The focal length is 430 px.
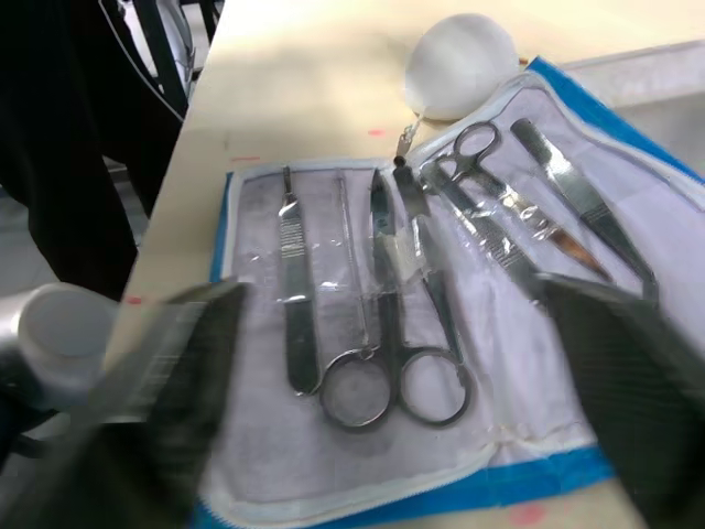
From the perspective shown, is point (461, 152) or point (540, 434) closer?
point (540, 434)

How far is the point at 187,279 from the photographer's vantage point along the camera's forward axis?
168mm

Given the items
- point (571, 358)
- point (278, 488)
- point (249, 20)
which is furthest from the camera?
point (249, 20)

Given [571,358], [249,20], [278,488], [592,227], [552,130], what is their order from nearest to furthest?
[571,358], [278,488], [592,227], [552,130], [249,20]

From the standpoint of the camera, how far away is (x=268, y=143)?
0.250 meters

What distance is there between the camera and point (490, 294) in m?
0.141

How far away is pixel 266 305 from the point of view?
0.151 metres

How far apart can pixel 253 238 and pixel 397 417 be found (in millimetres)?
99

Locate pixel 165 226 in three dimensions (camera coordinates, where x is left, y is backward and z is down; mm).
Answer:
(85, -195, -16)

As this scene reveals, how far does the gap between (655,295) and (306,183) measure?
5.85 inches

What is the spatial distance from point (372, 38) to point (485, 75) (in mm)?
184

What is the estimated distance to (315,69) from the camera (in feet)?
1.116

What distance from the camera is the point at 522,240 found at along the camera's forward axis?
151mm

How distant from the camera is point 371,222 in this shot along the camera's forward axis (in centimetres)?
17.8

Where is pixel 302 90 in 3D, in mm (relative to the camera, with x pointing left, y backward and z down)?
(36, -309, -122)

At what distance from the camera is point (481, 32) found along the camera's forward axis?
0.257 m

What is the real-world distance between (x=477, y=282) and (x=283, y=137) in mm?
162

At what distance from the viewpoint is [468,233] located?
0.523 ft

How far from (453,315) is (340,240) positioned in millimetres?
57

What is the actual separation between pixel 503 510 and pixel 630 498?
41 millimetres

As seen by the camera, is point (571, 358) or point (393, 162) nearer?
point (571, 358)

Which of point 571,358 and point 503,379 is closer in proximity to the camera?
point 571,358

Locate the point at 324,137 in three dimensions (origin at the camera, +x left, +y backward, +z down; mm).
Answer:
(16, -252, -72)
